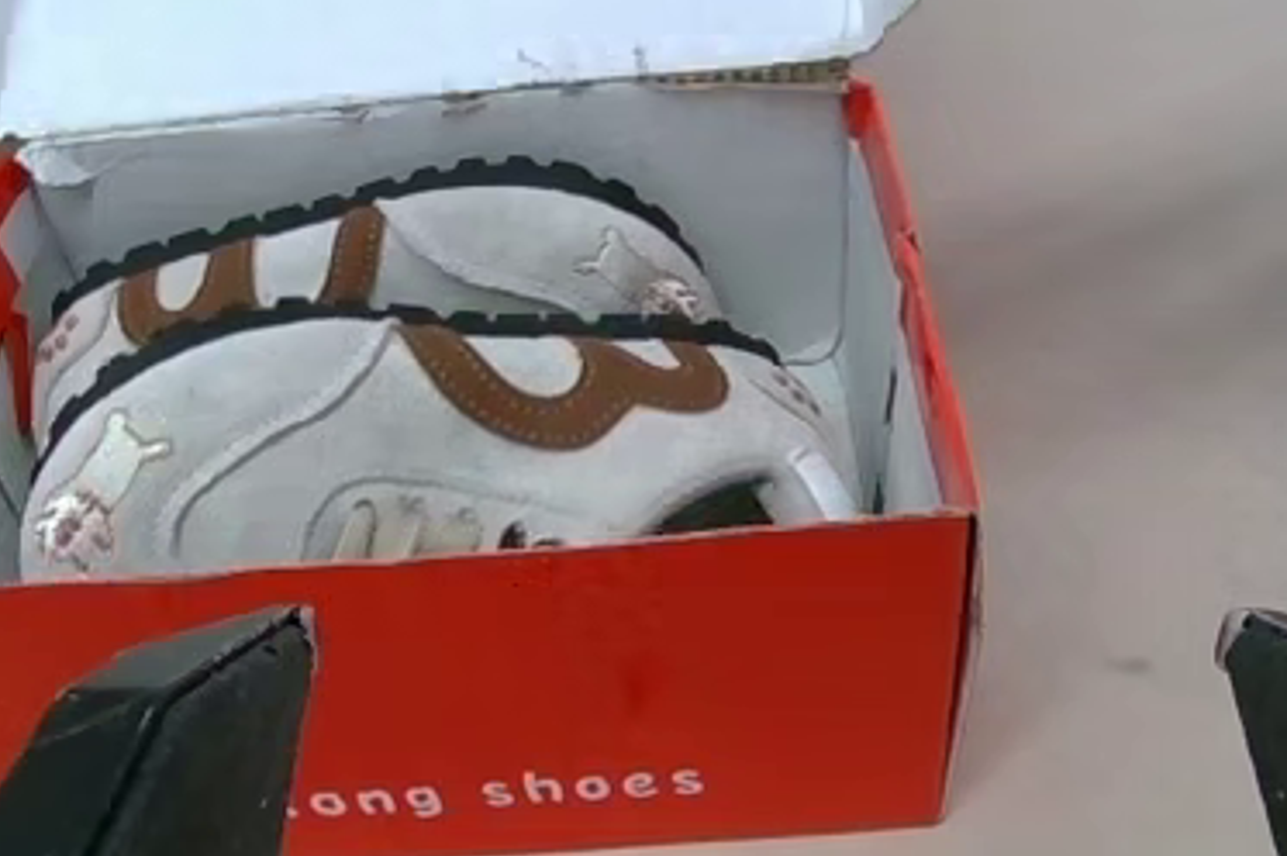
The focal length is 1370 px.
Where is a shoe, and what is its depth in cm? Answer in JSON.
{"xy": [284, 415], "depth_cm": 24.3}
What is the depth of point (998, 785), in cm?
26.6
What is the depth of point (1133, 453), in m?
0.325
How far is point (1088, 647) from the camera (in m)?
0.287
